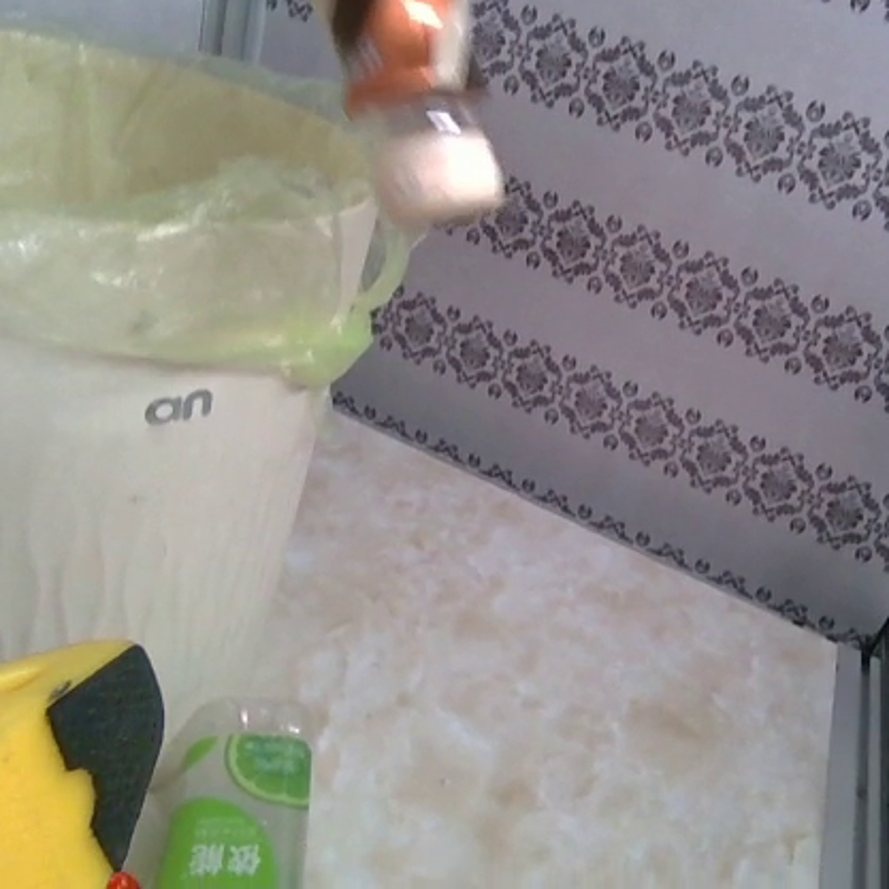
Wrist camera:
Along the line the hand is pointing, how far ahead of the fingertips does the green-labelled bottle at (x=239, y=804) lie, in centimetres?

16.7 cm.

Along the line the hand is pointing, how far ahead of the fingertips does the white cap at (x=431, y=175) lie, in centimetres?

13.7 cm.

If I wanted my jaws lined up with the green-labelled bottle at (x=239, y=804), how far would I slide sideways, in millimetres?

Left 139 mm.

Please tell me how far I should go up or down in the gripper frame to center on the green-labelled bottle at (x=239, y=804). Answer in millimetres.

Down 241 mm.

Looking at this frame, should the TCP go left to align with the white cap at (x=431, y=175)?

Yes.

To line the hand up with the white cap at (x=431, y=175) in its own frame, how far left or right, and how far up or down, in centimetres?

Left 3.5 cm, up 2.8 cm.

